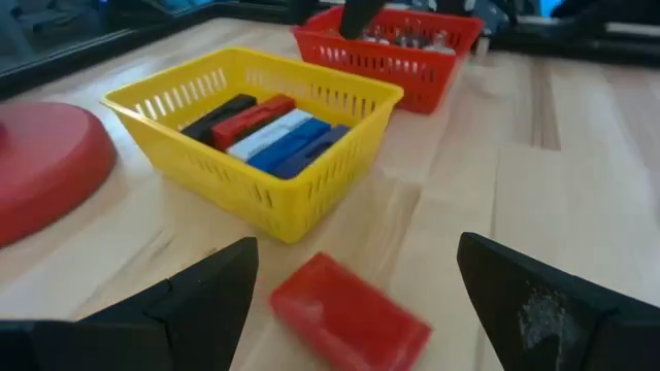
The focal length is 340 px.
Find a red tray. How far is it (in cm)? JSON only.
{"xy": [414, 83], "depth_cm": 27.9}
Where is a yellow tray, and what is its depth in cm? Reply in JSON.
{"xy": [258, 201], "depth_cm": 16.0}
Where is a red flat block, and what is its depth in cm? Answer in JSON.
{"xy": [351, 315], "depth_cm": 13.8}
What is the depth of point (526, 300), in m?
0.07
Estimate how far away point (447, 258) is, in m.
0.18
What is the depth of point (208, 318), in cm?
7.2
